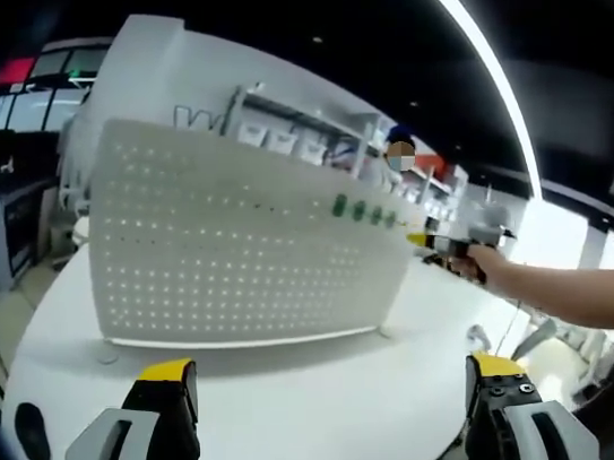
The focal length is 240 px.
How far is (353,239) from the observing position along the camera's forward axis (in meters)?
0.486

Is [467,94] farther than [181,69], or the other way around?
[467,94]

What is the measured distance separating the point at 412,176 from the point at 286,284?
379.6 centimetres

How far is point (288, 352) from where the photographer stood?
458 millimetres

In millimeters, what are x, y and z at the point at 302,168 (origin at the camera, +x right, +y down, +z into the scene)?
(-8, -100, 387)

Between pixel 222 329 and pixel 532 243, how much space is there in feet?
18.584

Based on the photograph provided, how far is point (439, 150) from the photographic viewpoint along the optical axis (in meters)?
4.022

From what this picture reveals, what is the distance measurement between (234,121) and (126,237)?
1.935m

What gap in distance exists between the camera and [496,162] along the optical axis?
3428 mm

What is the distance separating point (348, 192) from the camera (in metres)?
0.445

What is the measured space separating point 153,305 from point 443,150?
4926 mm

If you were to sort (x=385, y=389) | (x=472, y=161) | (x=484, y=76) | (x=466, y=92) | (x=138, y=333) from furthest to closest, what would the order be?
1. (x=472, y=161)
2. (x=466, y=92)
3. (x=484, y=76)
4. (x=385, y=389)
5. (x=138, y=333)

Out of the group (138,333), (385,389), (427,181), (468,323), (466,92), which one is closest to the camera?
(138,333)

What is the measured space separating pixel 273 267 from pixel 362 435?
1.087 ft

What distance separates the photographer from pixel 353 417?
0.310 meters

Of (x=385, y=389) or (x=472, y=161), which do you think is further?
(x=472, y=161)

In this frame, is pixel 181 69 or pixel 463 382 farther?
pixel 181 69

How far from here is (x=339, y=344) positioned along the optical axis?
0.528 metres

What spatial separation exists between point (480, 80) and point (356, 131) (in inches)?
70.63

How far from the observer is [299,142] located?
230.4cm

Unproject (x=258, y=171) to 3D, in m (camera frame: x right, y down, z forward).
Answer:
(-0.074, -0.090, 0.354)

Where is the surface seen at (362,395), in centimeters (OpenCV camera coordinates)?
(10.0, 31.2, 37.0)

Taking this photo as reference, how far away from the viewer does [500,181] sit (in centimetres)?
401.6
